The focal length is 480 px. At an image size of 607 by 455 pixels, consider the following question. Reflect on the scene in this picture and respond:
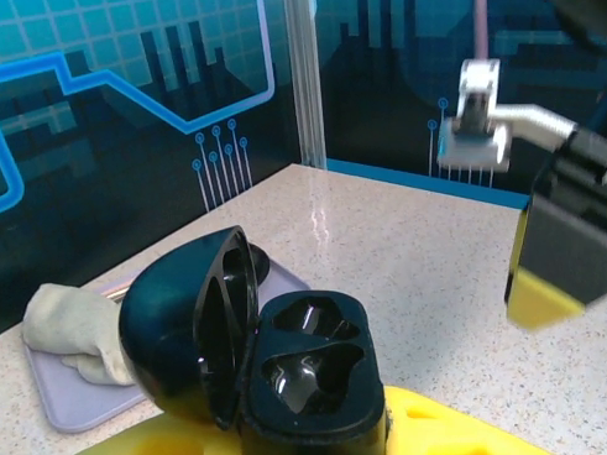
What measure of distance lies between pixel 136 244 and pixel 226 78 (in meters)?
0.307

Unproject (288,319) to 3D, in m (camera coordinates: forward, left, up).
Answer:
(0.087, 0.003, -0.017)

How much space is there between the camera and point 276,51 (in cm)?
87.5

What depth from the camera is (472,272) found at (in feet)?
1.966

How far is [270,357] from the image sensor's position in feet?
0.235

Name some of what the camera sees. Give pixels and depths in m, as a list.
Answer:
- glossy black oval charging case [309, 401]: 0.071 m

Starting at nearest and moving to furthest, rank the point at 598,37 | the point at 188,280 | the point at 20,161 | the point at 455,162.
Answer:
the point at 188,280 → the point at 598,37 → the point at 455,162 → the point at 20,161

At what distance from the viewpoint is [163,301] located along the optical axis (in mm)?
65

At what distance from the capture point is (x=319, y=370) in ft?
0.246

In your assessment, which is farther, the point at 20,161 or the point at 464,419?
the point at 20,161

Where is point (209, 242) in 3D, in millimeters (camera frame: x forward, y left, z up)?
(81, 16, -3)

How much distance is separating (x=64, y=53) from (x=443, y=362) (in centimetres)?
56.6

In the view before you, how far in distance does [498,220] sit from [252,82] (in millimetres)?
470

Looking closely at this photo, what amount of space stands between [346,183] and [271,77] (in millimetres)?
237

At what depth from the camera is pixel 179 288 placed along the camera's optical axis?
6.7 centimetres

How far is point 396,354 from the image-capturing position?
1.620 ft

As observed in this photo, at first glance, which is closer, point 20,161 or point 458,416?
point 458,416

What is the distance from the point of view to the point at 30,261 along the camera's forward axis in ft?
1.999
